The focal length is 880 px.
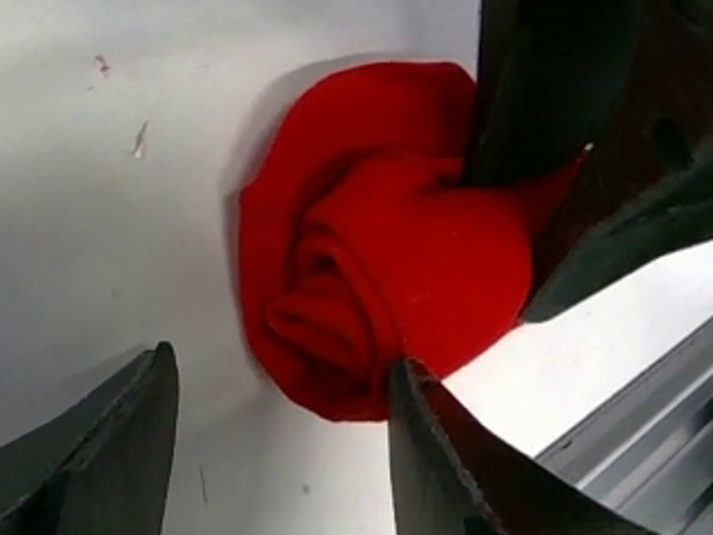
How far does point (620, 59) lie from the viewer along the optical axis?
0.538 ft

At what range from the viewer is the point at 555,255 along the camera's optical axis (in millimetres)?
164

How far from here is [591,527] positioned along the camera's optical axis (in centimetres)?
8.0

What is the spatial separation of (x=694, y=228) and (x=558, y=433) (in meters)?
0.096

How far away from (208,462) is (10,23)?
0.086m

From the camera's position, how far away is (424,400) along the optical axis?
0.120 metres

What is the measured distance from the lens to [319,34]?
182 mm

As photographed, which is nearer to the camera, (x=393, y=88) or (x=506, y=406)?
(x=393, y=88)

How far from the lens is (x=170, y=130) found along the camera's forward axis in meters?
0.158

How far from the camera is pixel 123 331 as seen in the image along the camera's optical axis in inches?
6.01

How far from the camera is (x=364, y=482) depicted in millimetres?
196

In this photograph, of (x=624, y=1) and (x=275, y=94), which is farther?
(x=275, y=94)

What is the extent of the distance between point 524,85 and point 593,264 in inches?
1.47

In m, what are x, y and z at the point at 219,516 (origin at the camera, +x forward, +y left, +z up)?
(0.168, 0.027, -0.048)

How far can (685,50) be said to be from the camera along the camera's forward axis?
0.104 meters

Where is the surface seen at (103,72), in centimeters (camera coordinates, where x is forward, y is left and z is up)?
(14.9, 4.4, 3.4)

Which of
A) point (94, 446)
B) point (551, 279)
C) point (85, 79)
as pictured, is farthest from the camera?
point (551, 279)

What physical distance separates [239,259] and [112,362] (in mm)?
32

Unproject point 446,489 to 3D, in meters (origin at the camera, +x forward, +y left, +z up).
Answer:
(0.090, -0.009, -0.023)

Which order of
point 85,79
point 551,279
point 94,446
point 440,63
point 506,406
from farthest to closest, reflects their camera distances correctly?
point 506,406 > point 440,63 > point 551,279 > point 85,79 > point 94,446

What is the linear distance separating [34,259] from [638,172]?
9.6 cm

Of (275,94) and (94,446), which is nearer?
(94,446)

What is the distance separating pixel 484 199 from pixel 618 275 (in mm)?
34
